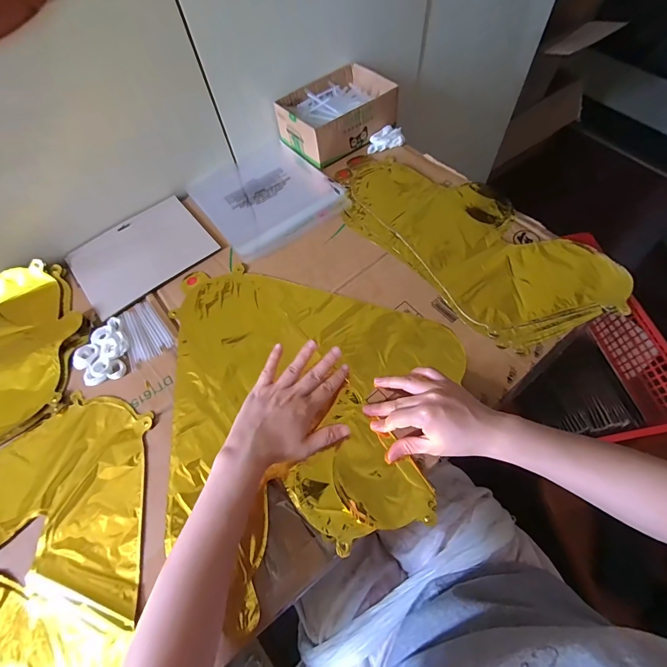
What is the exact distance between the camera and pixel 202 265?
21.04 inches

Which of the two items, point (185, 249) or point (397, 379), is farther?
point (185, 249)

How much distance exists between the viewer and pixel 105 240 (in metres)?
0.56

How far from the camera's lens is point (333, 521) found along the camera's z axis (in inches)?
14.17

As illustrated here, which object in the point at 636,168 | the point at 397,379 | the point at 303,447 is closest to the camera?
the point at 303,447

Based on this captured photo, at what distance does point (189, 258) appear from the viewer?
1.774ft

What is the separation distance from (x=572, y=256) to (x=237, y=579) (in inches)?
22.79

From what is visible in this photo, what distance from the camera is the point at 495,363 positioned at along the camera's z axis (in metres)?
0.43

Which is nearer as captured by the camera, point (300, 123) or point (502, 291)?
point (502, 291)

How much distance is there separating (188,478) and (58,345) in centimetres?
27.7

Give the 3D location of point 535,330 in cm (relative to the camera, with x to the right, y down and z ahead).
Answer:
(26.1, -0.3, 44.7)

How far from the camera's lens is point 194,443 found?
406 mm

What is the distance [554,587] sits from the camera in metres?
0.43

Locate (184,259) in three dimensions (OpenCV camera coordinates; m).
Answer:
(-0.233, -0.116, 0.543)

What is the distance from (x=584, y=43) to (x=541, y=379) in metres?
1.16

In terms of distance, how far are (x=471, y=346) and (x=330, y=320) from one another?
0.605ft

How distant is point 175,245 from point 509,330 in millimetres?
510

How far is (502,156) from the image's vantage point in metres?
1.70

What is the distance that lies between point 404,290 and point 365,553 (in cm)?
38.6

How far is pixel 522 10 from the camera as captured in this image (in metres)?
1.01

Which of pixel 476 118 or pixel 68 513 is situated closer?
pixel 68 513

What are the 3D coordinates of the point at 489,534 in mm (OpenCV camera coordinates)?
(225, 290, 499)

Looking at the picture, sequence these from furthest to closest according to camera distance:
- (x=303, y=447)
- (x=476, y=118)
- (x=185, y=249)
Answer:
(x=476, y=118)
(x=185, y=249)
(x=303, y=447)
